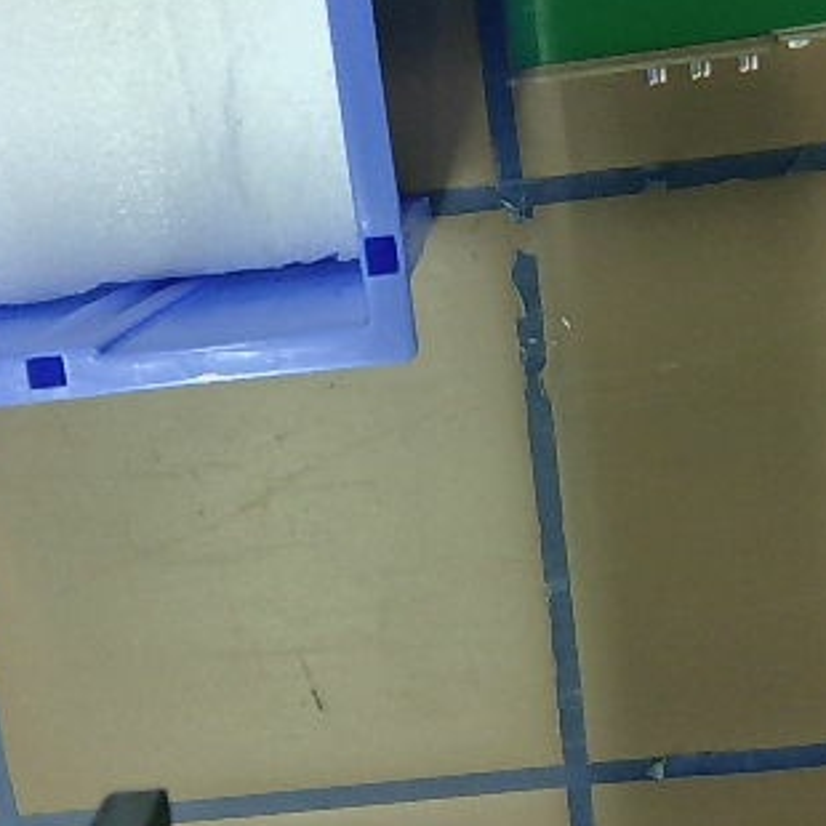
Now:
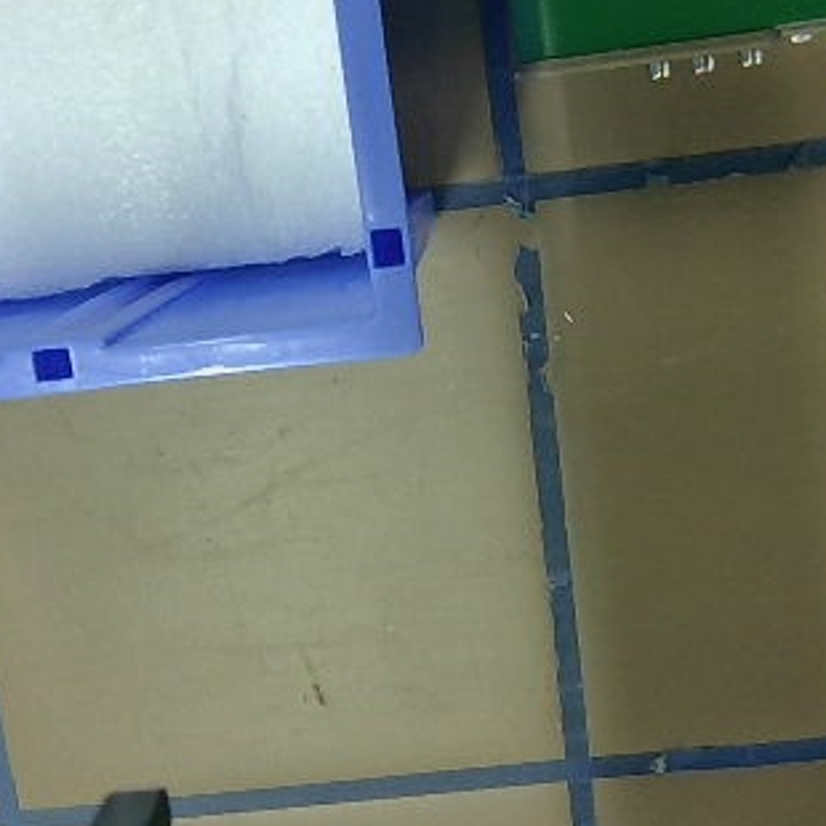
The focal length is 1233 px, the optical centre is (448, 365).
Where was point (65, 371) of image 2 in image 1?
moved
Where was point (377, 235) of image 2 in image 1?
moved
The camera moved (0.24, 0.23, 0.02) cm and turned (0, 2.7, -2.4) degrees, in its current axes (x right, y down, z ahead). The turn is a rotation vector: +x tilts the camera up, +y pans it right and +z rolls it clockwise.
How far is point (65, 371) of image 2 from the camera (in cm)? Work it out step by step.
In image 1: it moved, so can't triangulate
Estimated depth ~ 33.9 cm
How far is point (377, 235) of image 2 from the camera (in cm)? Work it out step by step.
In image 1: it moved, so can't triangulate
Estimated depth ~ 33.6 cm
